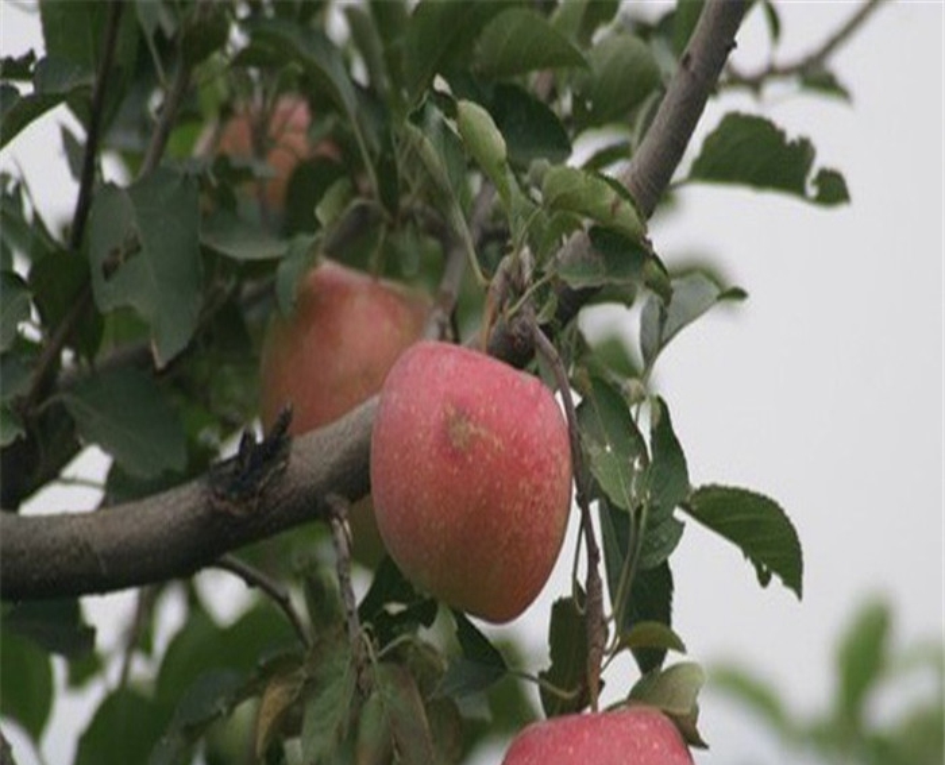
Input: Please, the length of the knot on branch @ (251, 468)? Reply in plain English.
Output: 3.4 cm end to end.
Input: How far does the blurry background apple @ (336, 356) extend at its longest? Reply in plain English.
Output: I make the blurry background apple @ (336, 356) about 8.8 cm.
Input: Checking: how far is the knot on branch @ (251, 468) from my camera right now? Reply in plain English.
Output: Roughly 108.4 cm.
